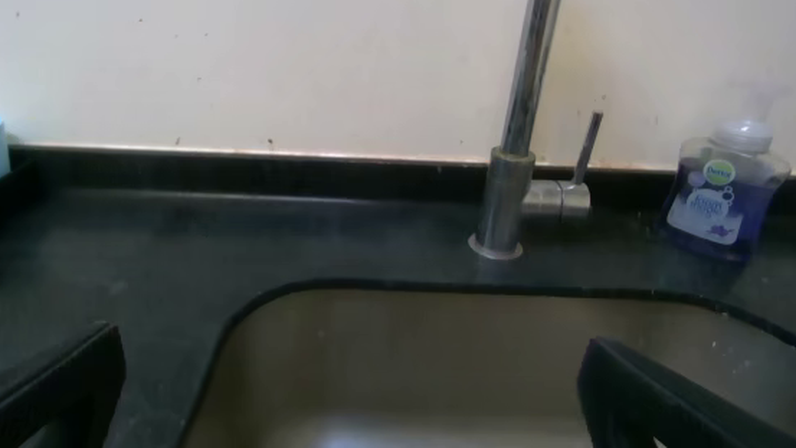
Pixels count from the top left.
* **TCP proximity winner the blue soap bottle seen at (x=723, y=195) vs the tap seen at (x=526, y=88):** the tap
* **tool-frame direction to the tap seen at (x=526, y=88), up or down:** down
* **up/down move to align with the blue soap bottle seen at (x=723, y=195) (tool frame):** down 4.8 inches
